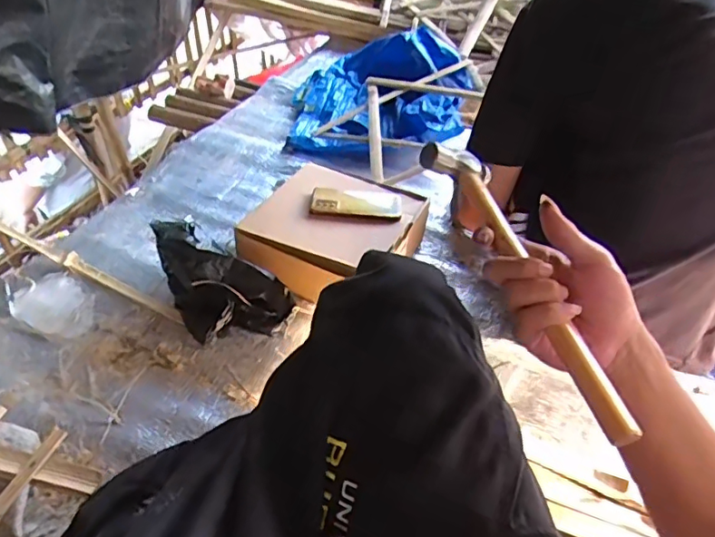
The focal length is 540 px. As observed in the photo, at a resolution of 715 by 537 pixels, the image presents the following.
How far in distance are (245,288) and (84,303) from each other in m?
0.273

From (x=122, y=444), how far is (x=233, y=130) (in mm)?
860

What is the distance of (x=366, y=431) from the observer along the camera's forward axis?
46.3 centimetres

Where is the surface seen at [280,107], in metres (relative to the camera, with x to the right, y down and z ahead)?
(-0.202, -0.425, 1.432)

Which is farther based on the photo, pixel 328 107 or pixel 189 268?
pixel 328 107

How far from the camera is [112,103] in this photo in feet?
5.798

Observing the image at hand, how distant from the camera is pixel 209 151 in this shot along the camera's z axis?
4.091ft

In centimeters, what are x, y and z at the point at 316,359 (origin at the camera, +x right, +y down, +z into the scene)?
(-3.8, 8.4, 50.2)

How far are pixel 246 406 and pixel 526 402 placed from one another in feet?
1.299

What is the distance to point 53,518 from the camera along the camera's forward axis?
62.0cm

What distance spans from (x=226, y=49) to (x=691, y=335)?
2.088 meters

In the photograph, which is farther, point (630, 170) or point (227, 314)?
point (227, 314)

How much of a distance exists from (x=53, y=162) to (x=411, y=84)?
1298mm

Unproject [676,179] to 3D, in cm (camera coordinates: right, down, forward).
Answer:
(41.7, -11.7, 70.9)

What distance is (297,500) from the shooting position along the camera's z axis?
0.452 meters

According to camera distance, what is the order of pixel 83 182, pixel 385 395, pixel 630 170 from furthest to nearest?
pixel 83 182, pixel 630 170, pixel 385 395

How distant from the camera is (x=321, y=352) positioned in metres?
0.505

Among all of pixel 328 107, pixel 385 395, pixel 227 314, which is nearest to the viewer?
pixel 385 395

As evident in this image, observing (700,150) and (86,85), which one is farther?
(86,85)

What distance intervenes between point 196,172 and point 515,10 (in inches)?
42.77

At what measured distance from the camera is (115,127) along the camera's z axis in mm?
1789

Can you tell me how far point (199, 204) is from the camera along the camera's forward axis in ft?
3.552

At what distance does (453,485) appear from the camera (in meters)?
0.430
